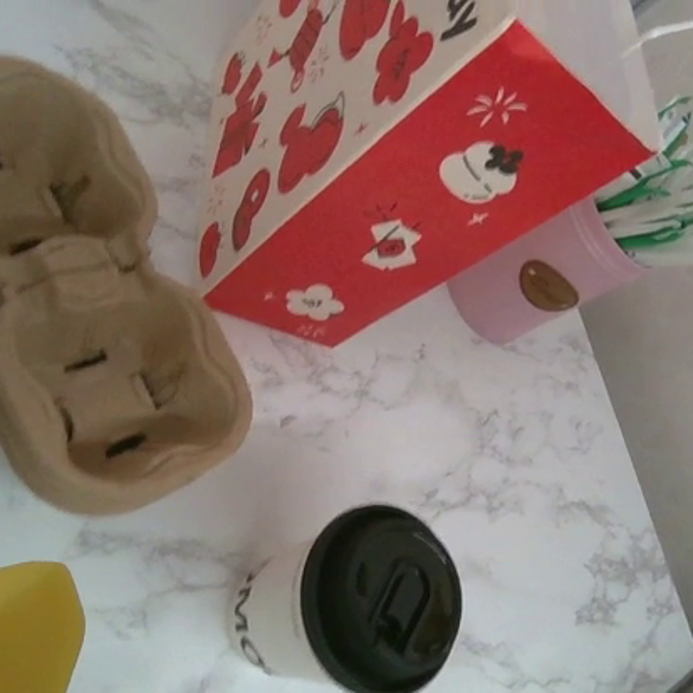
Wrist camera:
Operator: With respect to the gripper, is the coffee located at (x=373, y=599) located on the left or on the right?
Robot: left
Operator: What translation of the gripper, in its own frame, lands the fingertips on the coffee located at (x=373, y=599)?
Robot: left by 1.7 cm / down by 14.6 cm / forward by 13.8 cm
